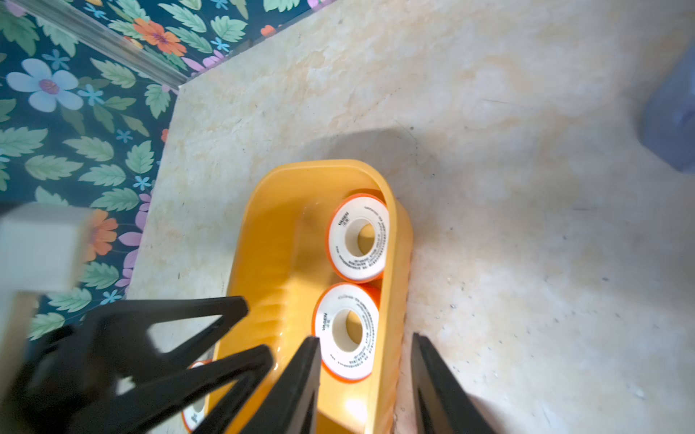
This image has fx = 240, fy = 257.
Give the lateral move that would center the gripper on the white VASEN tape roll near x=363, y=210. 0.5 cm right.
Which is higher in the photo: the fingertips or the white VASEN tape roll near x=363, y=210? The white VASEN tape roll near x=363, y=210.
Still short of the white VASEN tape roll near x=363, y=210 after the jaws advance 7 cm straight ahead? Yes.
